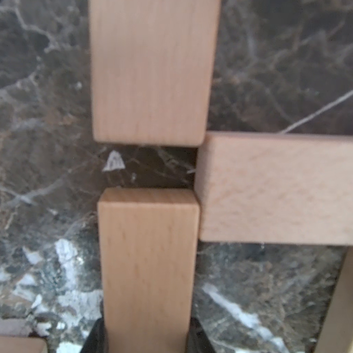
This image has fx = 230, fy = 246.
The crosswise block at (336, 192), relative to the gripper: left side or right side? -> right
